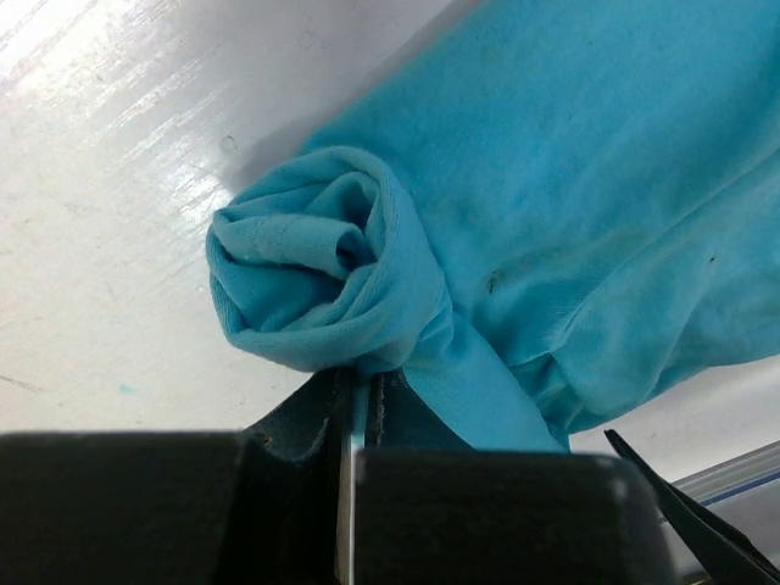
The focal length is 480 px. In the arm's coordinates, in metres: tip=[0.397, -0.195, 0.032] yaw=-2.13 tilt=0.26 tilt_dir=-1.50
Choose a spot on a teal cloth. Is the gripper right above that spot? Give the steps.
Teal cloth: at (534, 224)
Where the gripper would land: (360, 311)
Offset right in the picture: about 0.053 m
Offset up in the picture: about 0.034 m
Picture right, in the arm's axes = (cos(yaw), sin(yaw)) = (cos(-2.13), sin(-2.13)) = (-0.531, -0.848)
Picture up, in the arm's axes = (-sin(yaw), cos(yaw)) = (0.848, -0.531)
Move = offset right * picture right + offset up * picture up = 0.053 * (-0.531, -0.848) + 0.034 * (0.848, -0.531) = (0.001, -0.063) m
Target = tip + move = (0.397, -0.195) + (0.001, -0.063) = (0.398, -0.258) m
Distance to move = sqrt(0.001^2 + (-0.063)^2) = 0.063 m
Lined up (within 0.02 m)? 0.063 >= 0.02, so no
